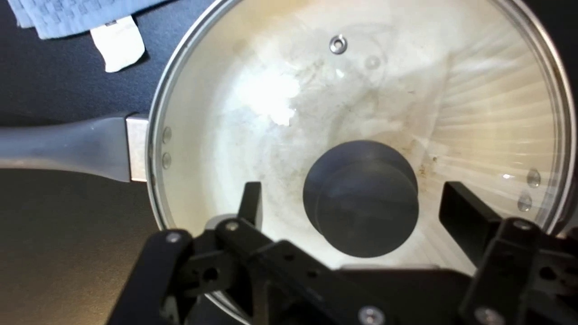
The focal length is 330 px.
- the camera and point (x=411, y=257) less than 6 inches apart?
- No.
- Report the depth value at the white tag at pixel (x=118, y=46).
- Approx. 10.3 inches.
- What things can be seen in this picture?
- Lidded pan, blue cloth with white tag, black gripper
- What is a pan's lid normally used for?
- Keeping in heat and steam
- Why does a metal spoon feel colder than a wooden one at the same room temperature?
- Metal conducts heat away from your hand faster than wood does.
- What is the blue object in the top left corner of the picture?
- A textured cloth
